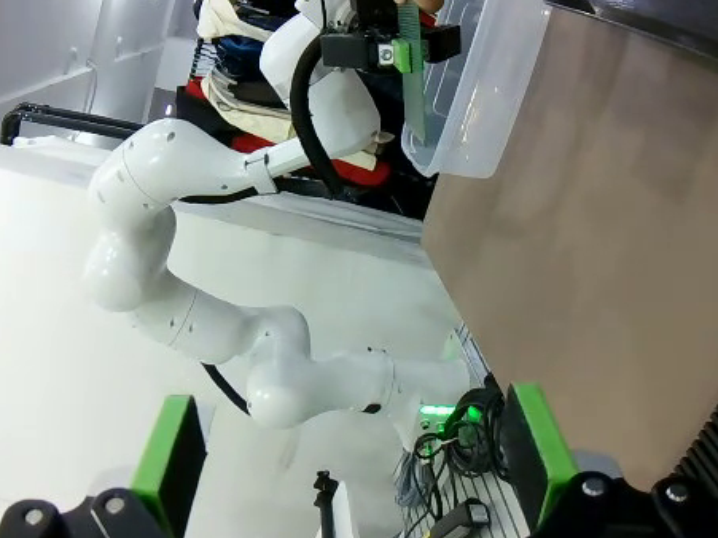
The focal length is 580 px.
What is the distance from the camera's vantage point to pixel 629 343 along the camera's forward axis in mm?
449

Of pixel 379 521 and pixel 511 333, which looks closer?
pixel 511 333

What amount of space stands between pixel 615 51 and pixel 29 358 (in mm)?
2332

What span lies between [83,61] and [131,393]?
2705mm

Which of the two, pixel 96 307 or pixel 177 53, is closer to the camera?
pixel 96 307

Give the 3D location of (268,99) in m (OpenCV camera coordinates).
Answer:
(-0.320, -0.598, 1.953)

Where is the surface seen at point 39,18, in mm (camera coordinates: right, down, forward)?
(-1786, -1383, 2640)

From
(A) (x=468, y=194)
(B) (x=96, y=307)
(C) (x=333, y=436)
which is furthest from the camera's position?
(C) (x=333, y=436)

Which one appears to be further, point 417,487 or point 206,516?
point 206,516

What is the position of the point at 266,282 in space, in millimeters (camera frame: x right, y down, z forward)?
(-331, 50, 2047)

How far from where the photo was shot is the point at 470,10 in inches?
31.86

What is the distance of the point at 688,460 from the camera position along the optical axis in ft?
1.121

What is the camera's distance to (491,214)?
787 millimetres

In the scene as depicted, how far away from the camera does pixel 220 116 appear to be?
1.981m

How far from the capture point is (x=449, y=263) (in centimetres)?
90.4

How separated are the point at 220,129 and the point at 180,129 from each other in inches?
54.96

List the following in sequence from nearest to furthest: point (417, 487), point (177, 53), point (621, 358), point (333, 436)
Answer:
point (621, 358)
point (417, 487)
point (333, 436)
point (177, 53)

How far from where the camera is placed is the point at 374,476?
2.386 meters

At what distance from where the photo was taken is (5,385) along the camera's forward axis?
6.979ft

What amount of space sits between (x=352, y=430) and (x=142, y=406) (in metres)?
0.868

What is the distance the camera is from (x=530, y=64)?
71.5 cm

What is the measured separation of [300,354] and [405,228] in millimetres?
1534

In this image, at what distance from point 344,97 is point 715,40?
37.3cm
